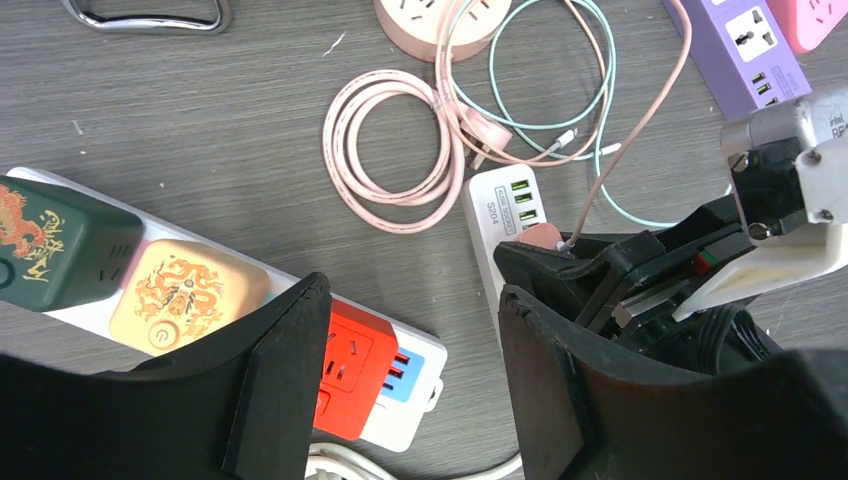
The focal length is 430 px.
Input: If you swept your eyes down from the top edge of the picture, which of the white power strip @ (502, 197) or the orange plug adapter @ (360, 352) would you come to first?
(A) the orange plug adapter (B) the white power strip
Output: (B) the white power strip
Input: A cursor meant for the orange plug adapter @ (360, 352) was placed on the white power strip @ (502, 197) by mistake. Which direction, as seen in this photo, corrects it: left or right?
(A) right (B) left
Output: (B) left
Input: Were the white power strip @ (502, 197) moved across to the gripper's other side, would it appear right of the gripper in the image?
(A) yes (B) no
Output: (B) no
